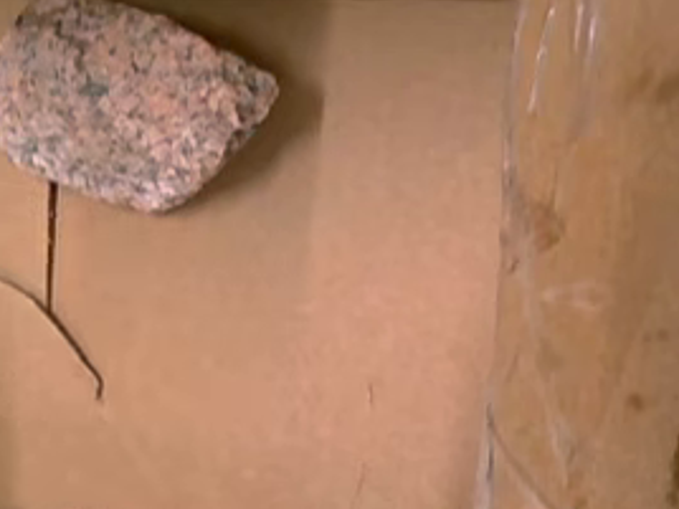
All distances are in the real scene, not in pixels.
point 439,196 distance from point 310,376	2.0 inches
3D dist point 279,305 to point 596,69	5.6 inches
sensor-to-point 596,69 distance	3.7 inches
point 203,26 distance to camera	9.2 inches
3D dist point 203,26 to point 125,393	3.5 inches
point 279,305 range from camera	9.0 inches
